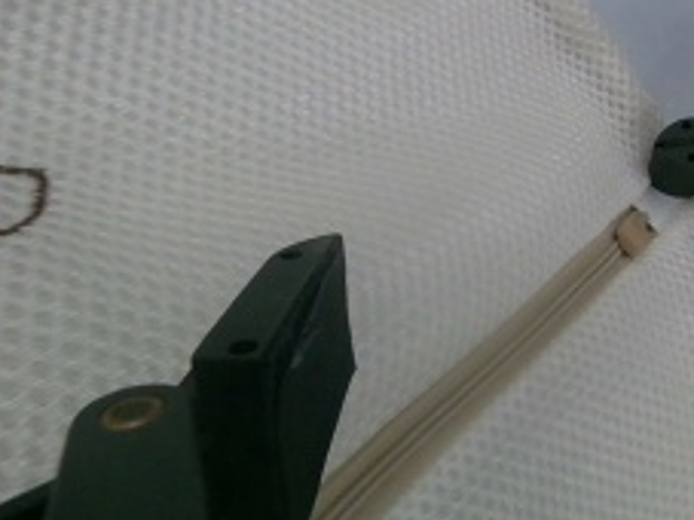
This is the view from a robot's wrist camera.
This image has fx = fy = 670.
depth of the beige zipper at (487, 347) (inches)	6.7
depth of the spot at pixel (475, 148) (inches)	7.5
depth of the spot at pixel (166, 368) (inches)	5.6
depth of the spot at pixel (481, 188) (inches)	7.4
